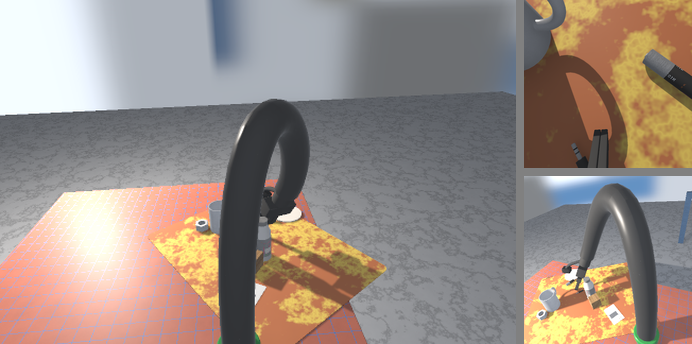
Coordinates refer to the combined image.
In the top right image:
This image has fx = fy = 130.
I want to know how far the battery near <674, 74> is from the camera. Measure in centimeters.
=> 9.5 cm.
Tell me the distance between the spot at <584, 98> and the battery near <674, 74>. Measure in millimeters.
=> Looks like 79 mm.
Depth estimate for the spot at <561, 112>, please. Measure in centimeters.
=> Depth: 12.0 cm.
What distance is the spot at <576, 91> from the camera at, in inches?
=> Roughly 4.8 in.
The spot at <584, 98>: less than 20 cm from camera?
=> yes
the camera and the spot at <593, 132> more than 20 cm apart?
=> no
